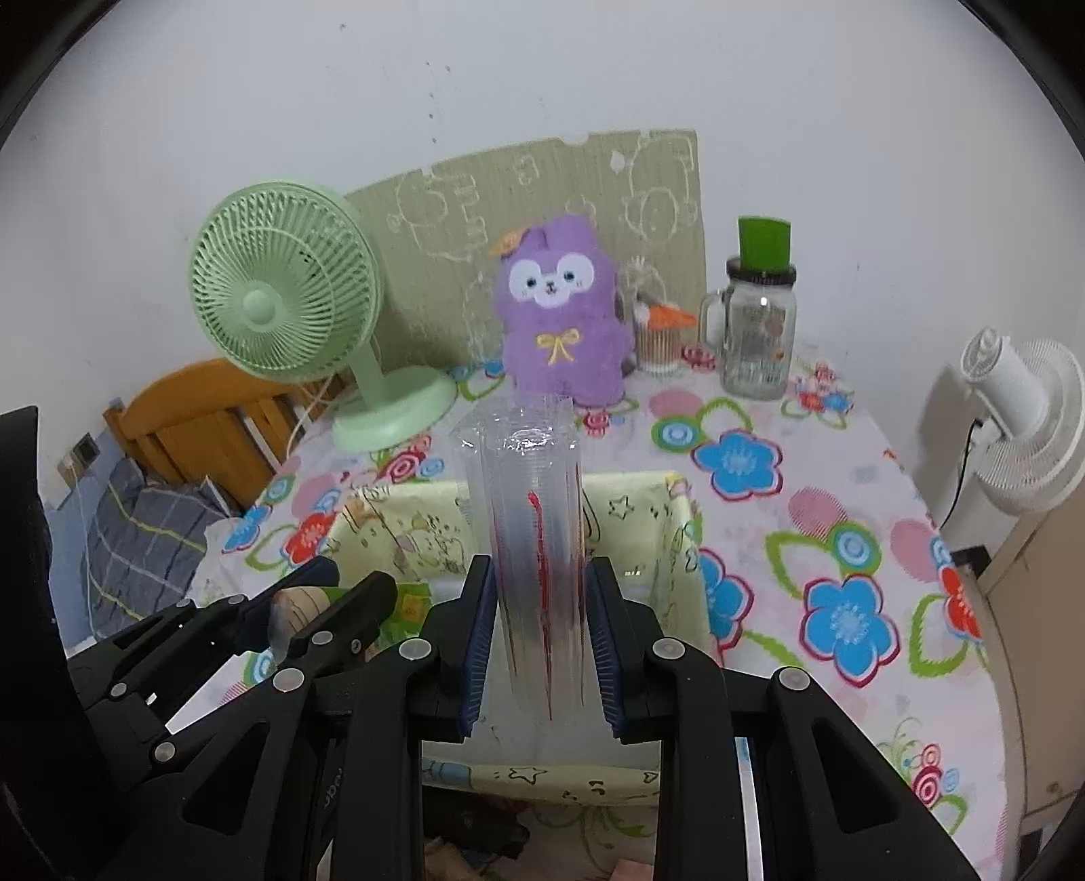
### If a divider is placed between the green fan and the purple plush toy, on which side of it in the image does the purple plush toy end up, left or right?
right

### With the camera held level facing north, which way from centre lies the green fan, east or west?
west

